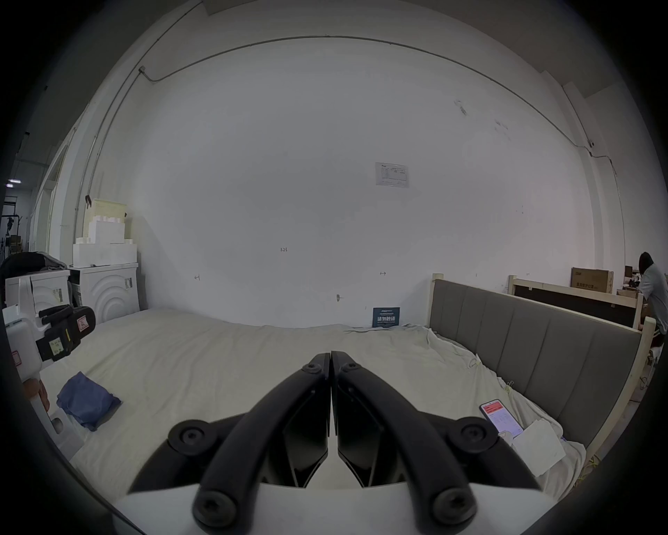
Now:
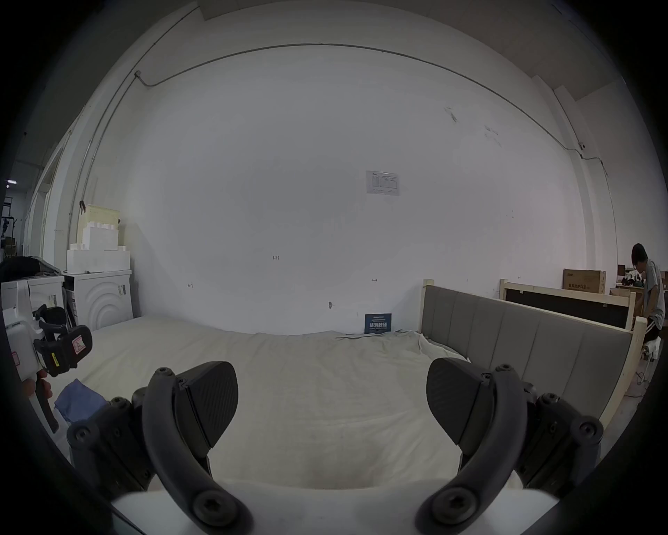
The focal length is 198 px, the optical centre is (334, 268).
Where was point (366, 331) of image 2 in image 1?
[374, 325]
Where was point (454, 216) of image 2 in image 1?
[464, 210]
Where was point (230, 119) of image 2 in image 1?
[236, 112]
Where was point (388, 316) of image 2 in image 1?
[397, 309]
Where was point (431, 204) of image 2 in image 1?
[440, 198]
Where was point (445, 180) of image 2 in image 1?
[455, 174]
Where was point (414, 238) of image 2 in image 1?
[424, 232]
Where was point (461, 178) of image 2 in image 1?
[471, 172]
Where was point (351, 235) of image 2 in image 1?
[360, 228]
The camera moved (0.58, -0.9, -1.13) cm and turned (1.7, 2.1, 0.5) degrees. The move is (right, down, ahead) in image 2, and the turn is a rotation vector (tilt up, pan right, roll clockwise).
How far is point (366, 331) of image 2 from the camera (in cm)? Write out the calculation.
Match in image 1: (374, 325)
Lens distortion: small
Corrected for the turn = (374, 325) rotated by (-1.7, -2.1, -0.5) degrees = (367, 331)
Disparity in x = 367 − 366 = 1 px, too small to triangulate
Estimated depth ≈ 121.4 cm
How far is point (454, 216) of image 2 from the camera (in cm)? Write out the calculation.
Match in image 1: (464, 210)
Lens distortion: too large to triangulate
Estimated depth ≈ 123.4 cm
